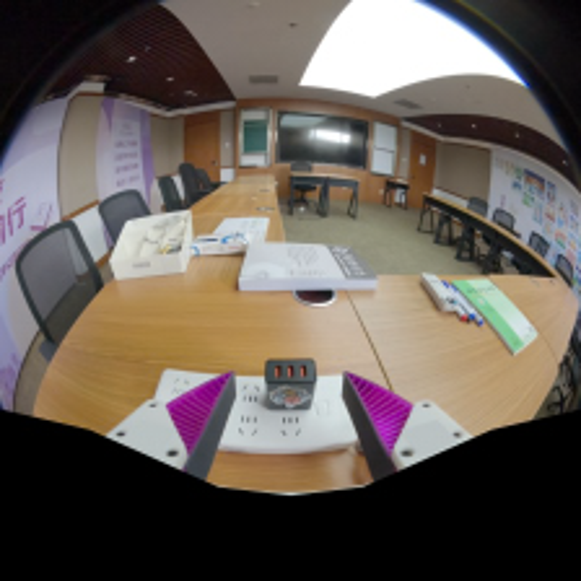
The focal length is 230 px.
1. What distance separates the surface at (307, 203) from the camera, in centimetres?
Approx. 431.4 centimetres
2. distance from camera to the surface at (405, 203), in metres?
Approx. 5.190 metres
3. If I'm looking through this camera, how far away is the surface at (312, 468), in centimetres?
Approx. 17.4 centimetres
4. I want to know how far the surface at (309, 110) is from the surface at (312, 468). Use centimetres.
Approx. 587.3 centimetres
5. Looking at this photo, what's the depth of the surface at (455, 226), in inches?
Approx. 160.8 inches
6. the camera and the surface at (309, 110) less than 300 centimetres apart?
No
